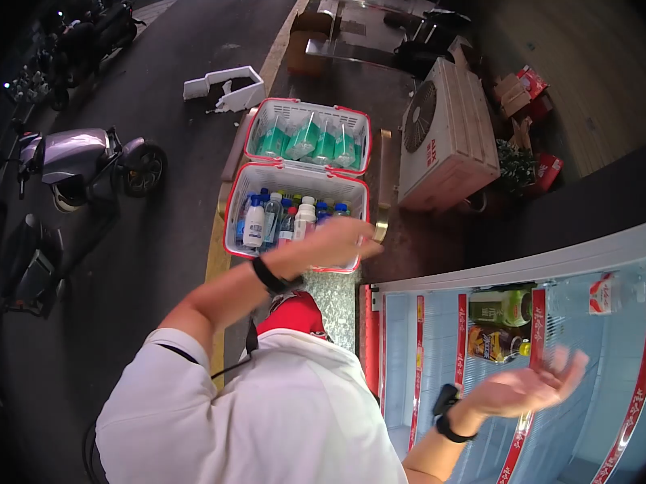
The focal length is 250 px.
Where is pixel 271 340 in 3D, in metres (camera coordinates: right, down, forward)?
(-0.112, 0.212, 0.499)

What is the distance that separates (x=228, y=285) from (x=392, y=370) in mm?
1066

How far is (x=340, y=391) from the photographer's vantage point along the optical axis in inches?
13.38

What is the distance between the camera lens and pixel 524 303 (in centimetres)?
38.1

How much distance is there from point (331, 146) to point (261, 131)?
297 mm

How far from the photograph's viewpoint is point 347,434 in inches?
10.65

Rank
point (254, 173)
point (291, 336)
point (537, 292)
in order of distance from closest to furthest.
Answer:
1. point (537, 292)
2. point (291, 336)
3. point (254, 173)

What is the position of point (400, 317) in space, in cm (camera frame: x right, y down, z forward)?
(38.5, 37.6, 115.7)

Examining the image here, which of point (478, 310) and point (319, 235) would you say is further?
point (478, 310)

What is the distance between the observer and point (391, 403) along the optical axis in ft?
3.464

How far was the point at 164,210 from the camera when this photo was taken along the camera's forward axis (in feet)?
4.599

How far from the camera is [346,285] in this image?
1.412 metres

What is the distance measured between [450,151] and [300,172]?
2.126 ft

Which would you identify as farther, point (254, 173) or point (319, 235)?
point (254, 173)

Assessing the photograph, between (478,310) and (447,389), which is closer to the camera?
(447,389)

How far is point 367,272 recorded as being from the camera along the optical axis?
146.8 centimetres

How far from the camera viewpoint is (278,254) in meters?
0.383

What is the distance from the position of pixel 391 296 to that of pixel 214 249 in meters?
1.044

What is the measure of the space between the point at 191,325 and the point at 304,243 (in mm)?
214

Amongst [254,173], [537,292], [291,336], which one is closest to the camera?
[537,292]

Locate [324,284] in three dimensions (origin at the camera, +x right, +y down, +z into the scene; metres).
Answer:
(0.007, 0.244, 1.405)

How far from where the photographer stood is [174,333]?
24.7 centimetres

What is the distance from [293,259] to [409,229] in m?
1.234
